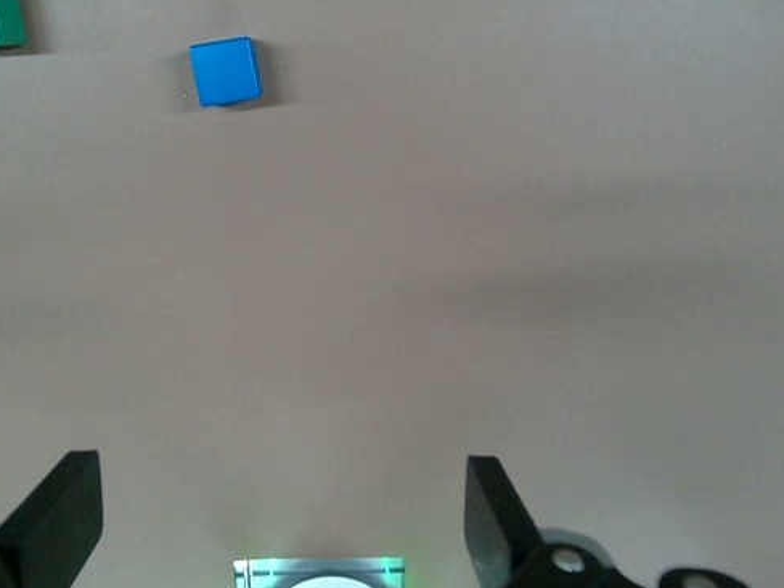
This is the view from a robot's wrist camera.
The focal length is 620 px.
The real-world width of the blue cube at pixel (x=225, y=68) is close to 0.05 m.
